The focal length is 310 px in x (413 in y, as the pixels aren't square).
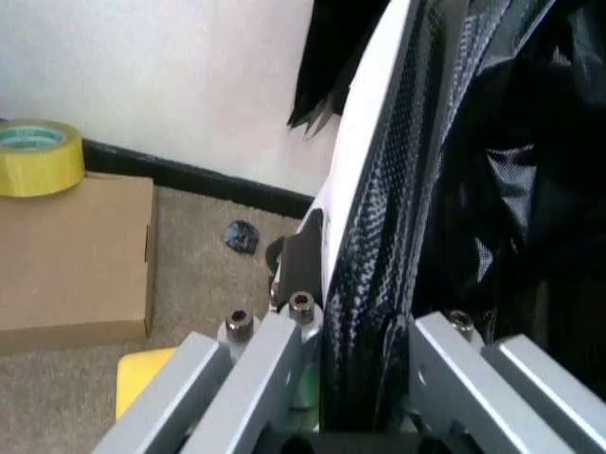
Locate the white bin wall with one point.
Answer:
[365, 132]

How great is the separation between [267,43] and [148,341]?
351 millimetres

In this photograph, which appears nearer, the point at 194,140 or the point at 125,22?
the point at 125,22

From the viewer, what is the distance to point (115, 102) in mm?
432

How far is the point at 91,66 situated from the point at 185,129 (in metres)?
0.127

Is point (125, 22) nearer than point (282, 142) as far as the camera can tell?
Yes

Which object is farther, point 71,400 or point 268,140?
point 268,140

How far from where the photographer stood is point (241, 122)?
0.462m

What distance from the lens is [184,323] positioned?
1.540 feet

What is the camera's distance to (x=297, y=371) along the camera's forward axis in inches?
3.28

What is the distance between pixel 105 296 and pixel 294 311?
0.384 meters

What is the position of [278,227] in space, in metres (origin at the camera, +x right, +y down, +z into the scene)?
(-0.045, -0.001, 0.605)

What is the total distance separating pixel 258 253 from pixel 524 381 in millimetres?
515

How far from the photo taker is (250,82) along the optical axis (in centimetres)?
42.4

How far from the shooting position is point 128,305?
390 millimetres

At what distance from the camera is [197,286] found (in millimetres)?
504

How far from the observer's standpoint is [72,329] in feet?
1.192

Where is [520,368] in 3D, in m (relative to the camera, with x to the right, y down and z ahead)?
(0.050, 0.024, 0.070)
